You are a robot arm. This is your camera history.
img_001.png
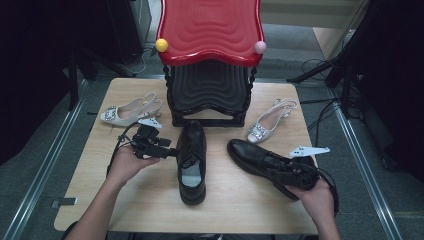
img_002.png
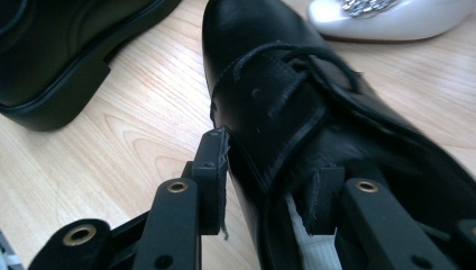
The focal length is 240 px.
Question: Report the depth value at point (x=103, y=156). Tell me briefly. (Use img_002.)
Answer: Depth: 0.213 metres.

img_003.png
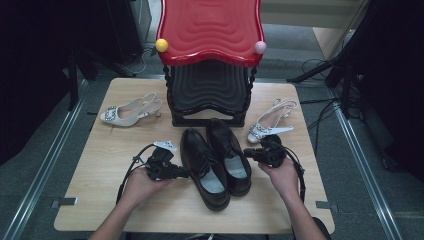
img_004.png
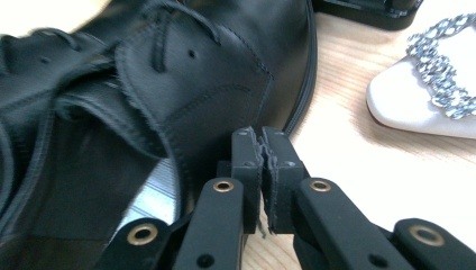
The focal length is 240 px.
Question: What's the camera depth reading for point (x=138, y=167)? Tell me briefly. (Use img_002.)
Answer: The camera is 0.201 metres from point (x=138, y=167).

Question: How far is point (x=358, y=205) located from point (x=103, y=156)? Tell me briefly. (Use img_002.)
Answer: My estimate is 0.212 metres.

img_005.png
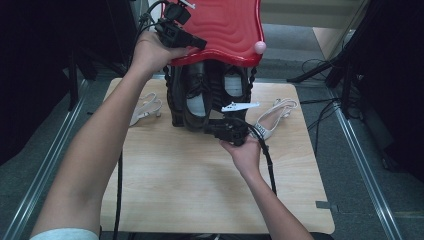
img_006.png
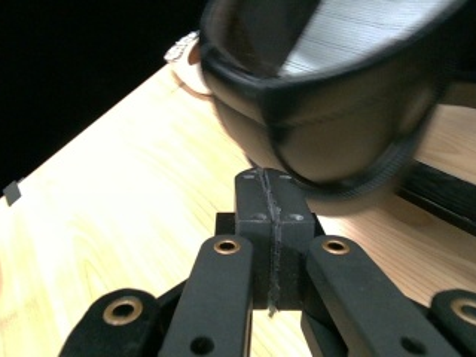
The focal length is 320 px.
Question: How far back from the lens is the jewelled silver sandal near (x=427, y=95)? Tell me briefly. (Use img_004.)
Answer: About 0.121 metres from the camera.

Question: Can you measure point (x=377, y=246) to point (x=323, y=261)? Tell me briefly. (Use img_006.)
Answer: It comes to 0.181 metres.

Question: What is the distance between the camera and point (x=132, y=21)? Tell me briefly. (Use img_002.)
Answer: Maybe 0.246 metres.

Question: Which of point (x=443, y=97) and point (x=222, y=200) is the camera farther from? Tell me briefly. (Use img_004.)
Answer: Point (x=443, y=97), by depth.

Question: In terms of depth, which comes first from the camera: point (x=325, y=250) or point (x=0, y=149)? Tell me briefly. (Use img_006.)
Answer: Looks like point (x=325, y=250).

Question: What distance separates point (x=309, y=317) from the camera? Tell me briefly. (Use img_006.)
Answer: That's 0.075 metres.

